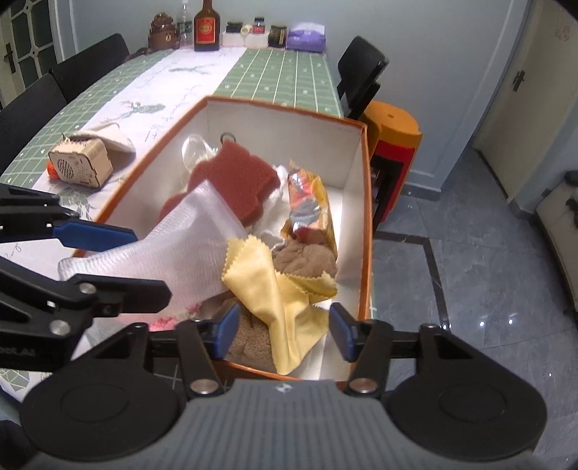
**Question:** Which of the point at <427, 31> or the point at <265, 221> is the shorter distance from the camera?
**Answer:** point at <265, 221>

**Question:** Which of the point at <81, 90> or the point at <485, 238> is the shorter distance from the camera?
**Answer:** point at <81, 90>

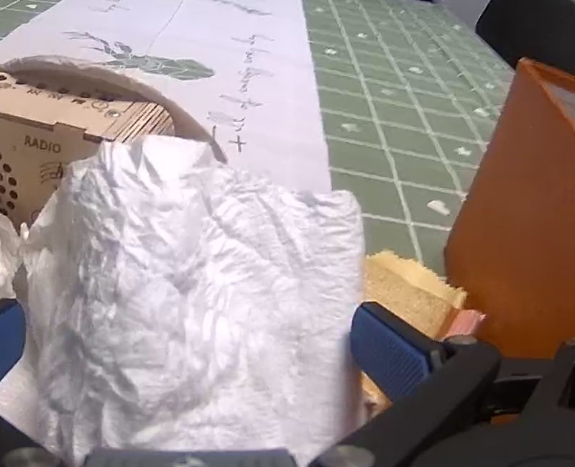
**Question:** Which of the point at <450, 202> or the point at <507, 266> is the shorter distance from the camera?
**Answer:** point at <507, 266>

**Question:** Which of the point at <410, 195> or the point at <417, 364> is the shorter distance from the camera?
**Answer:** point at <417, 364>

